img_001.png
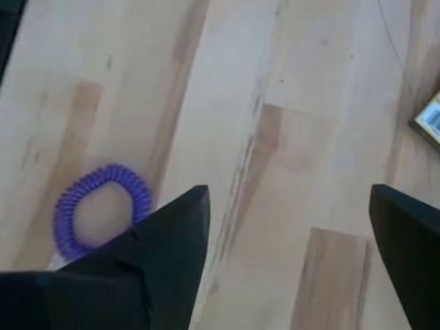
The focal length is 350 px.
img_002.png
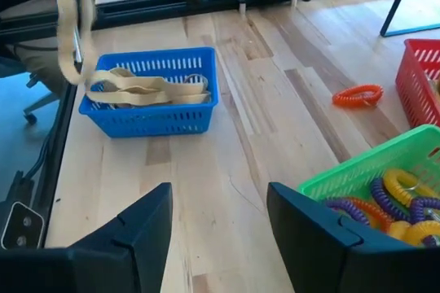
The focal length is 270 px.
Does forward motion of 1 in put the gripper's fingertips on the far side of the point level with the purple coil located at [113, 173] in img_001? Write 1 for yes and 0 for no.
0
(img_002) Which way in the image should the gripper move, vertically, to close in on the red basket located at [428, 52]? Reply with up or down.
up
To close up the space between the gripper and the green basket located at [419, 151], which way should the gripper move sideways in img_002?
right
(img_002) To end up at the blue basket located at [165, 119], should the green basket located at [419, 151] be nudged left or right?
left
